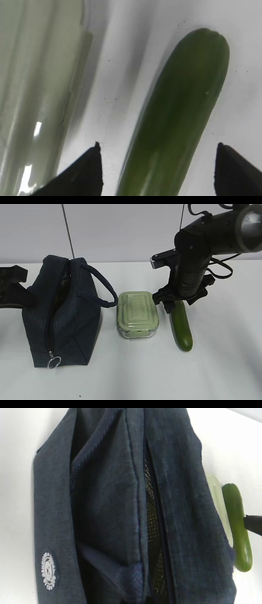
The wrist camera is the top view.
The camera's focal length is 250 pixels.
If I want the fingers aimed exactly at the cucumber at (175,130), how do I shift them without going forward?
1.0 cm right, 0.2 cm up.
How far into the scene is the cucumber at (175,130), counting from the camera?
14.6 cm.
